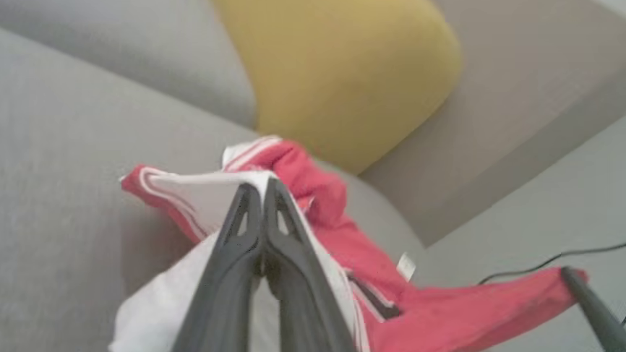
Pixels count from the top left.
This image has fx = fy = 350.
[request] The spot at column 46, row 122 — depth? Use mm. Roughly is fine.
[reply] around 245 millimeters
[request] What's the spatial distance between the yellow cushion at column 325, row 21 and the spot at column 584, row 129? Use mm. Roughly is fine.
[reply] around 604 millimeters
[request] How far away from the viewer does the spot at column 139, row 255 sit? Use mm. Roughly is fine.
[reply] around 231 millimeters
